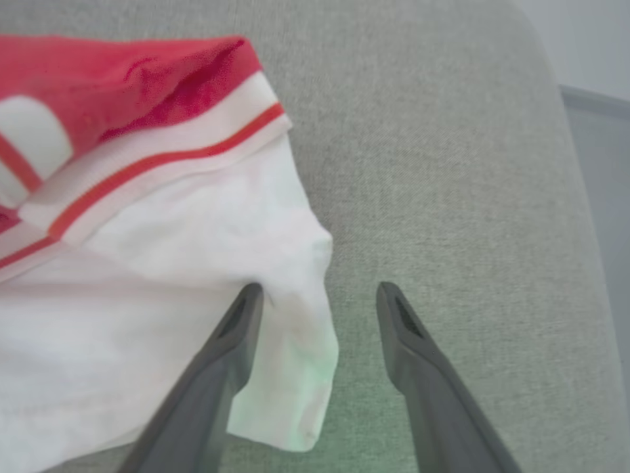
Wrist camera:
What's the depth to the point at x=499, y=355?
[1] 193 mm
[2] 322 mm
Answer:
1
how far apart the point at x=326, y=163 and the point at x=499, y=355
[1] 78 mm
[2] 110 mm
[3] 55 mm
[4] 155 mm
Answer:
4
Less than 400 mm between the lens and the point at x=398, y=236?
[1] No
[2] Yes
Answer:
2
If I'm looking through this camera, how far away is the point at x=313, y=158?
[1] 311 mm
[2] 79 mm
[3] 197 mm
[4] 124 mm
Answer:
3
Find the depth of the point at x=359, y=356.
[1] 85 mm
[2] 163 mm
Answer:
2
Say the depth of the point at x=314, y=117.
[1] 209 mm
[2] 140 mm
Answer:
1
What's the depth of the point at x=367, y=439 in this frame?
[1] 152 mm
[2] 252 mm
Answer:
1
